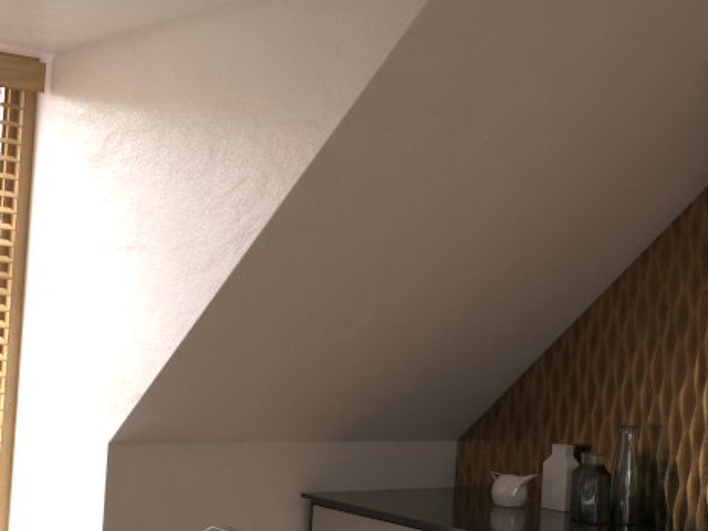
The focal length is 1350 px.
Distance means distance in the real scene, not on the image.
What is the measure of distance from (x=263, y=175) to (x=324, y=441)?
3.95ft

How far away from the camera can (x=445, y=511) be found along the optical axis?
12.4ft

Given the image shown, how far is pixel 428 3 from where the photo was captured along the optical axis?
2.74 m

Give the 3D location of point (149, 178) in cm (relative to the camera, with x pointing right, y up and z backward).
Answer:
(-54, 23, -359)

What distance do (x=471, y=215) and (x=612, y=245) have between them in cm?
57

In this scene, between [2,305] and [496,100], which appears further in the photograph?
[2,305]

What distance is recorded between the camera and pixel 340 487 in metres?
4.14

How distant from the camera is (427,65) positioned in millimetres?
2887

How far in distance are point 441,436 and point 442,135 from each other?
1.53 m

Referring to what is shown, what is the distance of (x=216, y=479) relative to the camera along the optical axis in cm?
387

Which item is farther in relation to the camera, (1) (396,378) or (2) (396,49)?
(1) (396,378)

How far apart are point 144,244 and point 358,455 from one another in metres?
1.04

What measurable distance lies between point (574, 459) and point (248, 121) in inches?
58.0

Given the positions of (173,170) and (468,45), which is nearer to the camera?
(468,45)

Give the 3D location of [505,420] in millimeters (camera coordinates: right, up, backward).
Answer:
(479, -488, -4254)

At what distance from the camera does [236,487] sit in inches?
154

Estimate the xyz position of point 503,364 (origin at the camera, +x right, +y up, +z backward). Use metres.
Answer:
(0.46, -0.30, -4.12)

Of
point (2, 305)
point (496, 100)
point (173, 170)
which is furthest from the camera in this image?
point (2, 305)

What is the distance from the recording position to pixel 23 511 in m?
4.05

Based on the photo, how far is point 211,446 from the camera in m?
3.86

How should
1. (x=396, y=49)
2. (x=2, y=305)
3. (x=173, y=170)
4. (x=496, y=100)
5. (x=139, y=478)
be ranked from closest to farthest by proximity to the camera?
(x=396, y=49), (x=496, y=100), (x=173, y=170), (x=139, y=478), (x=2, y=305)

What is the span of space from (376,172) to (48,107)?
1.41 m

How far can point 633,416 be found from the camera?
12.6 feet
